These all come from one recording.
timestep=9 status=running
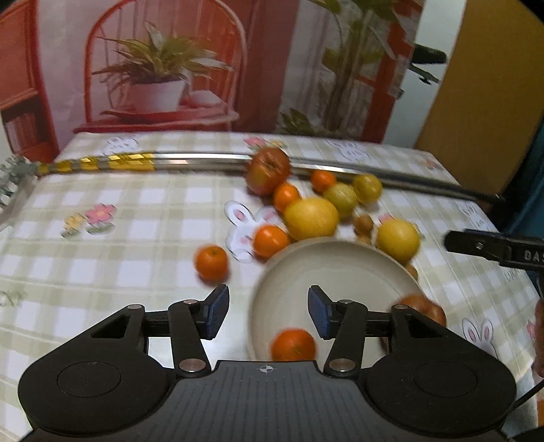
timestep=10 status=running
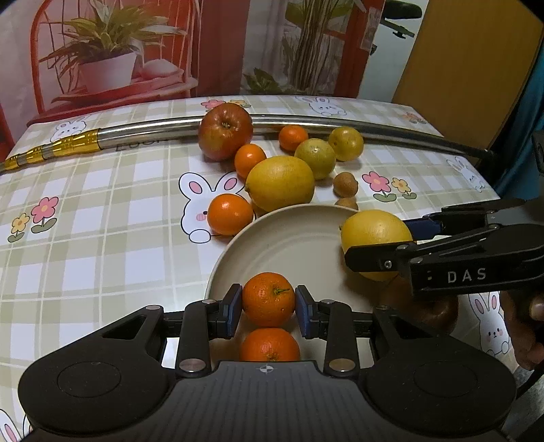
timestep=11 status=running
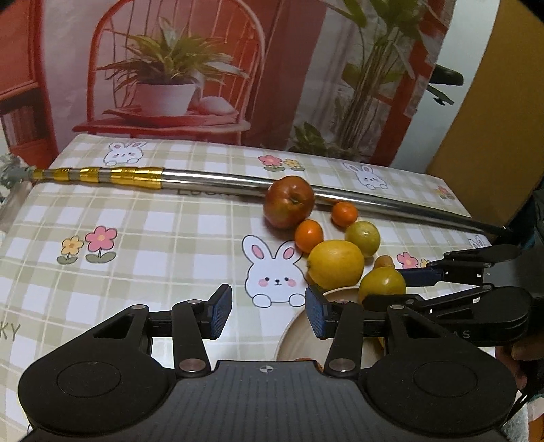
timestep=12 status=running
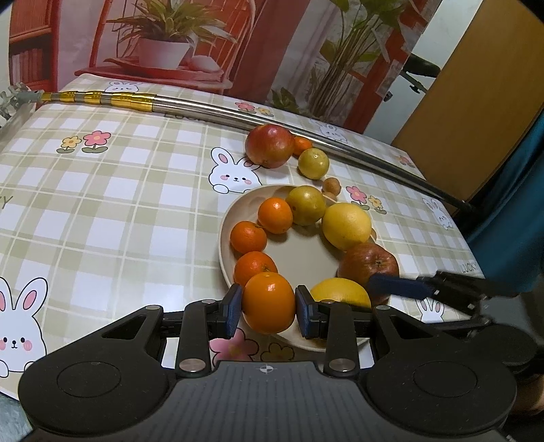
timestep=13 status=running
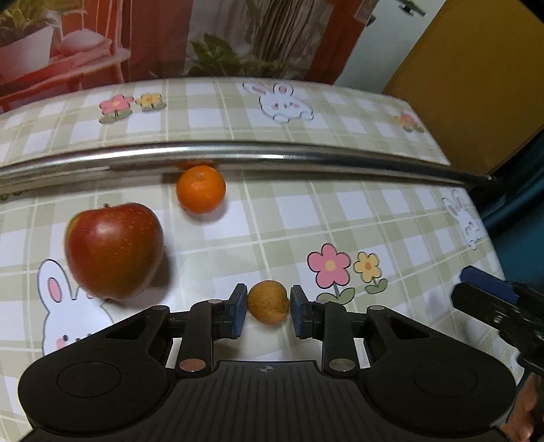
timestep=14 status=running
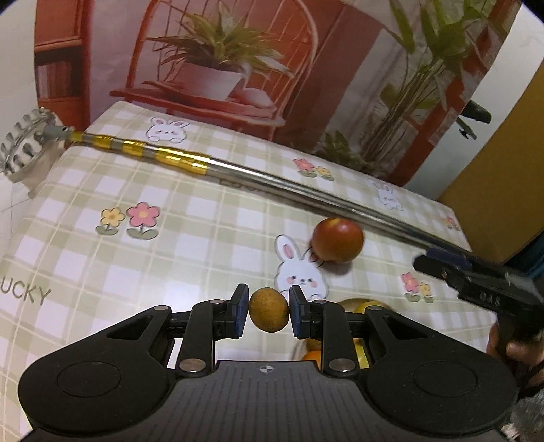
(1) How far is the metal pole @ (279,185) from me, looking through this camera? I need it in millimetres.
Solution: 362
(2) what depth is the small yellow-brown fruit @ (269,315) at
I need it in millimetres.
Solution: 132
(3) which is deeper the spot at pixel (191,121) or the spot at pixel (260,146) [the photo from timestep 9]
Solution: spot at pixel (191,121)
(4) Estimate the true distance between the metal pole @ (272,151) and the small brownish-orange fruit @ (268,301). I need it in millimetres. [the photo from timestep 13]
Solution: 126
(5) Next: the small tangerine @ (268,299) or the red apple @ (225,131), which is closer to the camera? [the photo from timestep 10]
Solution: small tangerine
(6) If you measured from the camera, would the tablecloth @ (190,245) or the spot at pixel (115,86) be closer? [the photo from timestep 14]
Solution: tablecloth @ (190,245)
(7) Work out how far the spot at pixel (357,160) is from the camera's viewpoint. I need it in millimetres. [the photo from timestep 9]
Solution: 472
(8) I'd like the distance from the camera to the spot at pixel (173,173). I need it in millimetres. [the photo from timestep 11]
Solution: 317
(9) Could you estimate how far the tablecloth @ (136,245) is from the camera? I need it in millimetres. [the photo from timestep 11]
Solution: 258
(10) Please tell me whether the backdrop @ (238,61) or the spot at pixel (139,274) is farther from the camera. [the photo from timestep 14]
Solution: backdrop @ (238,61)
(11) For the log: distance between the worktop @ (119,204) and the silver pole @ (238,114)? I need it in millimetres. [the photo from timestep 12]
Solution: 247
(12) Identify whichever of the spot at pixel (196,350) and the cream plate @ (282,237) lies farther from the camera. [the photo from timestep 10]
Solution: cream plate @ (282,237)
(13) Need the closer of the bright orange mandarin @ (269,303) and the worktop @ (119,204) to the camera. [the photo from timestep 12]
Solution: bright orange mandarin
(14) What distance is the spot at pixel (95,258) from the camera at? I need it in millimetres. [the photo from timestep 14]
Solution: 227
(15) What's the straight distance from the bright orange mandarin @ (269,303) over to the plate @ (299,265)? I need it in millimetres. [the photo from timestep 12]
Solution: 138
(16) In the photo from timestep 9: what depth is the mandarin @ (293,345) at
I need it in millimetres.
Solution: 177
